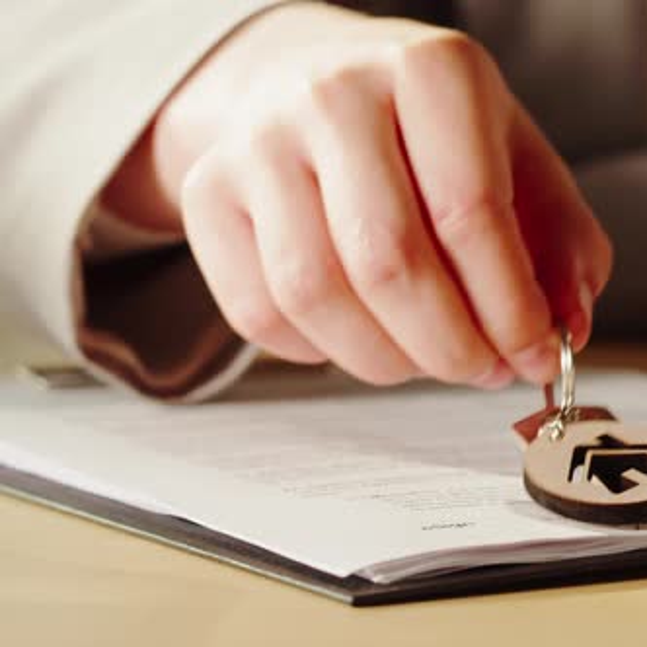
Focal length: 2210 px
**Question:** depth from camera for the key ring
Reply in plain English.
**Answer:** 525 millimeters or so.

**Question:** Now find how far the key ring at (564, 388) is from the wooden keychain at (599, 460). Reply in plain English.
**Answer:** Close to 56 millimeters.

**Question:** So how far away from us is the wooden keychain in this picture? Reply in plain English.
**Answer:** Approximately 471 millimeters.

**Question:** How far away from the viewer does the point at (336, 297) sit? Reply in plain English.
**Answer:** The camera is 513 millimeters from the point at (336, 297).

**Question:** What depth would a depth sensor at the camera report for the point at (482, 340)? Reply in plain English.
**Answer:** Estimated at 519 millimeters.

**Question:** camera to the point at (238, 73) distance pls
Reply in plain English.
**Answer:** It's about 562 millimeters away.

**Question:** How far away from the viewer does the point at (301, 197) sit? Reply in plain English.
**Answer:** About 509 millimeters.

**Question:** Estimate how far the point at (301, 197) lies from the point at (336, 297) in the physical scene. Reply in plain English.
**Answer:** Just about 24 millimeters.

